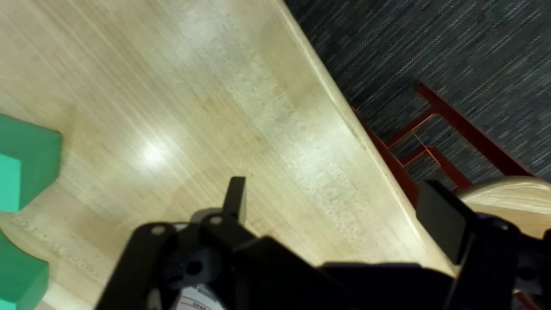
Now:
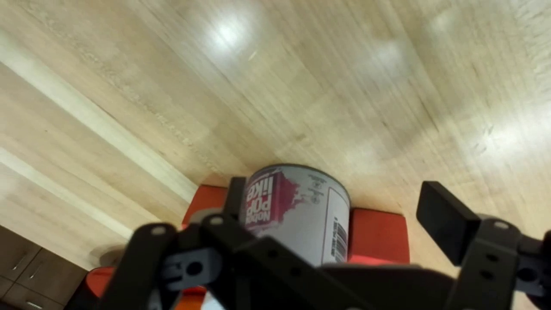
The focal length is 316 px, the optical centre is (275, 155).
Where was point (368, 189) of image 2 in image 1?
out of view
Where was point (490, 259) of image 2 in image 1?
on the gripper
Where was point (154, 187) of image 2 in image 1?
out of view
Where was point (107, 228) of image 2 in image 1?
out of view
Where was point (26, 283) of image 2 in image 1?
out of view
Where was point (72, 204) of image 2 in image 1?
out of view
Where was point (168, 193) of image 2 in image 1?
out of view
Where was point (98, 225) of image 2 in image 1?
out of view
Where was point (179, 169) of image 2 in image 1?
out of view
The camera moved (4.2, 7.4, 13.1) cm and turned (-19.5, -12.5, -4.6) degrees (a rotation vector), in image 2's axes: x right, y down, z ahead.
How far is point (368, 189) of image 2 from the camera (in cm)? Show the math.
Same point in image 1: out of view, so can't triangulate
Depth ≈ 21.5 cm
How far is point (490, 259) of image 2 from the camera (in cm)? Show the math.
Same point in image 1: it moves with the camera, so can't triangulate
Depth ≈ 9.1 cm
